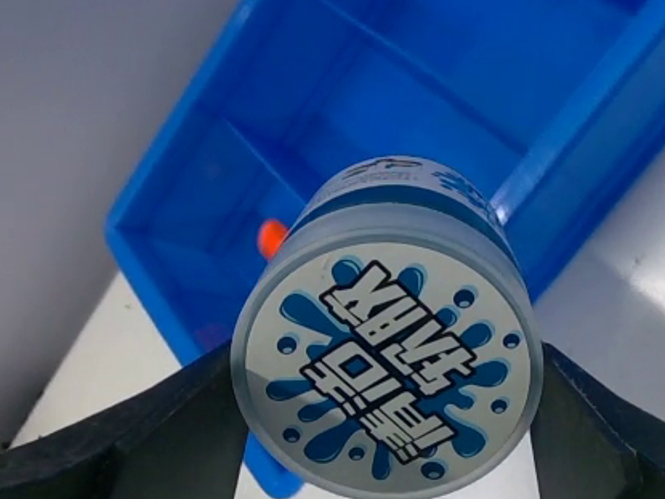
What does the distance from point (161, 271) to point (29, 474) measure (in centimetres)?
27.7

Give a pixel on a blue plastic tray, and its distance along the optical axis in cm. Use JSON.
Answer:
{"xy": [560, 23], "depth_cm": 30.2}

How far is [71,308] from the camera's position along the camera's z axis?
542mm

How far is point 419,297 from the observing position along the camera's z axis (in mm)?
115

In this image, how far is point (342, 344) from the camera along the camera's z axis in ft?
0.400

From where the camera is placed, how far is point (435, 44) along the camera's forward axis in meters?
0.345

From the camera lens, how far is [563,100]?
29.2 centimetres

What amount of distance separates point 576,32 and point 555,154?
12.3 cm

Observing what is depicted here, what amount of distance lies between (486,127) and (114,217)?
205 mm

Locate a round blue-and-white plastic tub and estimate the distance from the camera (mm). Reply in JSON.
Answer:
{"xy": [386, 369], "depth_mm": 122}

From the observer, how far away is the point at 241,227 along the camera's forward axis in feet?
1.234

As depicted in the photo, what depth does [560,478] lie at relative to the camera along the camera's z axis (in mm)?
105

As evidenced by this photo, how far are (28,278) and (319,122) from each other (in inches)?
11.03

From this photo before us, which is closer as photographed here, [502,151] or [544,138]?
[544,138]

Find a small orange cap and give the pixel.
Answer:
(271, 236)

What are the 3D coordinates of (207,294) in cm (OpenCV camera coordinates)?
(-6.7, 2.5, 35.4)

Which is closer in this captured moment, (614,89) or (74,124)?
(614,89)

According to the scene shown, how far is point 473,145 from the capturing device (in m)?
0.318

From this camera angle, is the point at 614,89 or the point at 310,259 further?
the point at 614,89

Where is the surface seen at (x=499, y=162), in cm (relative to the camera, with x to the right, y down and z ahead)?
(8.3, -4.3, 30.6)
